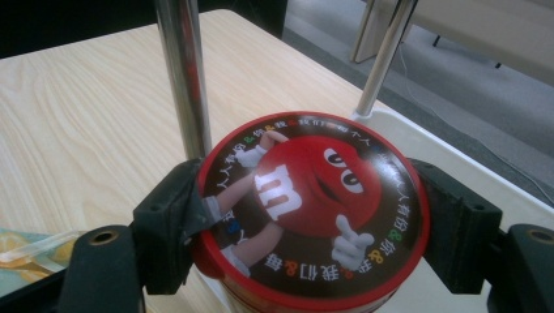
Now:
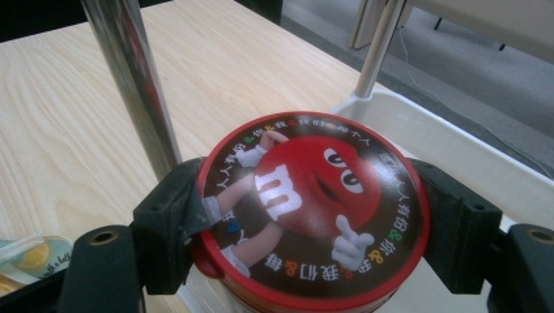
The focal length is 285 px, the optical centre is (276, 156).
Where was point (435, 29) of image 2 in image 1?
[434, 45]
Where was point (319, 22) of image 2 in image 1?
[321, 36]
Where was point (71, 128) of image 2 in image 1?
[94, 134]
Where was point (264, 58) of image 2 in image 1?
[272, 73]
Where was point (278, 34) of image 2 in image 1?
[284, 50]
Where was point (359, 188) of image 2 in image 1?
moved
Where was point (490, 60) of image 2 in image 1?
[487, 77]
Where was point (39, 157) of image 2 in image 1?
[66, 160]
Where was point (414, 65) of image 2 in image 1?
[413, 80]
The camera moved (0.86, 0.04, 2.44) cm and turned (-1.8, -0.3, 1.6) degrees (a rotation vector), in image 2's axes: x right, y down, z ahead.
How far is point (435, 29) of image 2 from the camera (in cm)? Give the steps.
Same point in image 1: (434, 45)
Lens distortion: small
Without the rotation = (434, 45) rotated by (1.8, 0.3, -1.6) degrees = (435, 30)
Disparity in y = 30 - 29 = 1 px, too small to triangulate
Depth by eye ≈ 188.0 cm
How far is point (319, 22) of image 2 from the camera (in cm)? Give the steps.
Same point in image 1: (321, 36)
Lens distortion: small
Without the rotation = (321, 36) rotated by (1.8, 0.3, -1.6) degrees = (320, 24)
Disparity in y = 24 - 22 = 2 px, too small to triangulate
Depth by eye ≈ 182.7 cm
